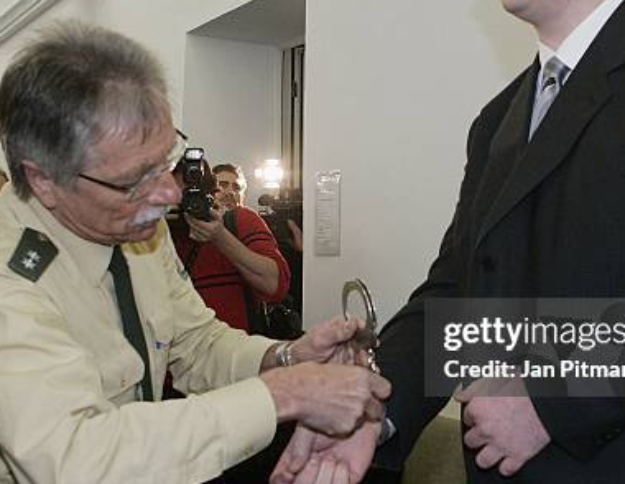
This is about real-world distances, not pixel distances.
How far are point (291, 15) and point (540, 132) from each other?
4.31 metres

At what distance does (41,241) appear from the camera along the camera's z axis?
56.5 inches

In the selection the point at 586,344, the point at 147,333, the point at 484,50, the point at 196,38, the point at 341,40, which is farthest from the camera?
the point at 196,38

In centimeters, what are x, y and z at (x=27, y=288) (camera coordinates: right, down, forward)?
(-38, 6, 135)

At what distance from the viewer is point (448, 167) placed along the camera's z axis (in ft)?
12.3

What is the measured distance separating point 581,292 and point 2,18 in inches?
359

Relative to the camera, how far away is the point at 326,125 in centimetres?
466

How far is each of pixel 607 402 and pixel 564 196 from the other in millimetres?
304

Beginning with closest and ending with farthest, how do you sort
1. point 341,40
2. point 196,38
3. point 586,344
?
1. point 586,344
2. point 341,40
3. point 196,38

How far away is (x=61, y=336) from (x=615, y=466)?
0.75m

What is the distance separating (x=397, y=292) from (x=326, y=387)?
2668mm

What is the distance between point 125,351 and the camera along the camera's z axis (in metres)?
1.51

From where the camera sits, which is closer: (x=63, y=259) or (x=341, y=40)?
(x=63, y=259)

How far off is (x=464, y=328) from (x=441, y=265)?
217 millimetres

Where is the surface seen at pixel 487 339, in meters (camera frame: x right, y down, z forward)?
(0.27, 0.15, 1.51)

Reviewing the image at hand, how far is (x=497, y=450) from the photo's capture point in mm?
1333

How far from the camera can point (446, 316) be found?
1.69 metres

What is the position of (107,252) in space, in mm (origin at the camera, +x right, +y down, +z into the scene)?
(-321, 17, 1569)

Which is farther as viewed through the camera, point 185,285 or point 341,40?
point 341,40

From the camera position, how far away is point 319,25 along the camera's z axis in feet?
15.3

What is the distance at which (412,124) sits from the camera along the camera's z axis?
398 centimetres

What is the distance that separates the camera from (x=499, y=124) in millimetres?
1740

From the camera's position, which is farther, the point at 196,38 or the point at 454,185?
the point at 196,38
